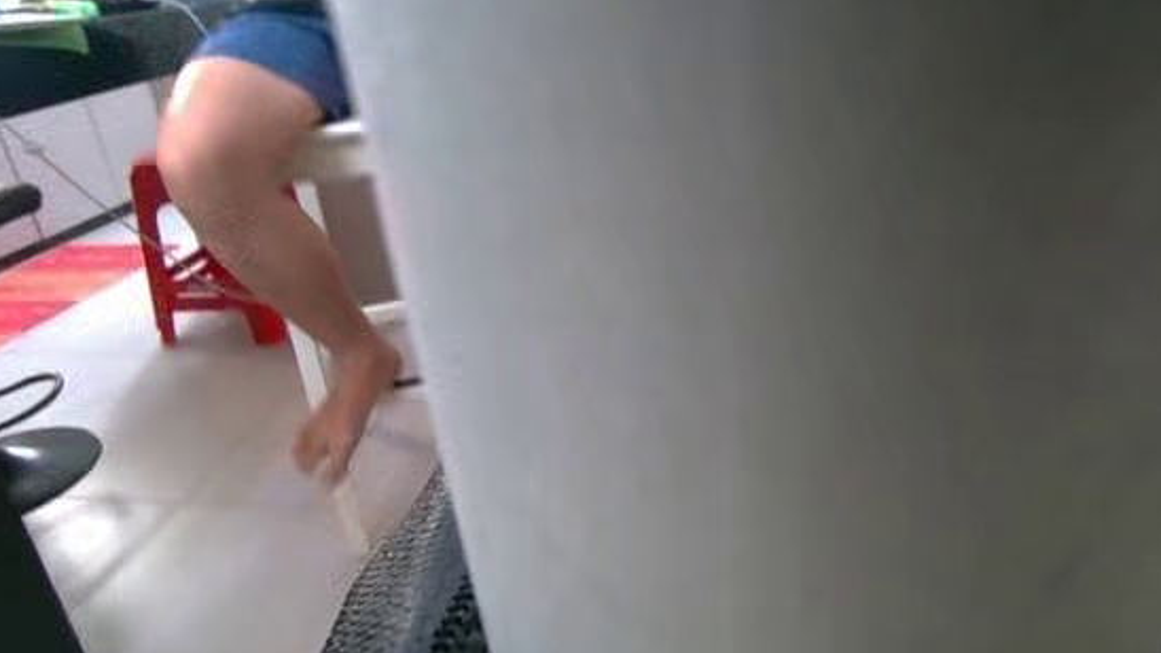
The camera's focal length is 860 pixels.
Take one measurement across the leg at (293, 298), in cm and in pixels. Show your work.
Physical size: about 50.9 cm
Edges: (213, 57), (347, 461)
Apparent size = sqrt((347 - 213)^2 + (461 - 57)^2) = 426 px
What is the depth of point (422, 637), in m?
0.064
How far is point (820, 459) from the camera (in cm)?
5.1
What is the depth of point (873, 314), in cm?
4.8
